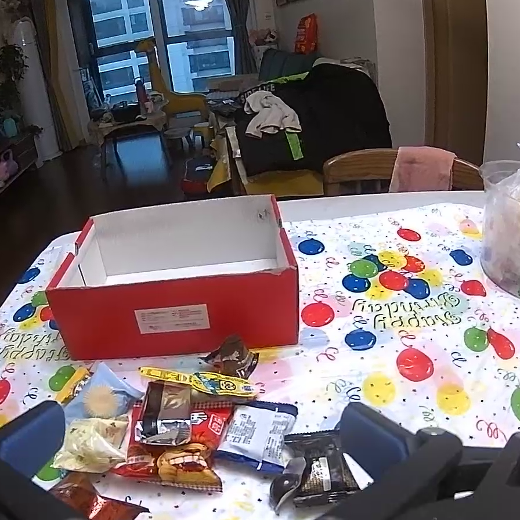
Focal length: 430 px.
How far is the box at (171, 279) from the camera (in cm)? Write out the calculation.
Real span ≈ 27.5 cm
Edges: (46, 292), (297, 267)
Apparent span = √((297 - 46)² + (292 - 267)²) = 252 px
Depth = focal length × real span / apparent span = 430 × 27.5 / 252 = 46.9 cm
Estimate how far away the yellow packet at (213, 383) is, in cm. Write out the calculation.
Real span ≈ 11.9 cm
Edges: (141, 367), (256, 394)
Apparent span = √((256 - 141)² + (394 - 367)²) = 118 px
Depth = focal length × real span / apparent span = 430 × 11.9 / 118 = 43.4 cm
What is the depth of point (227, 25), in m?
4.30
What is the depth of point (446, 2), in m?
1.69
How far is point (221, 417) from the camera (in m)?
0.41
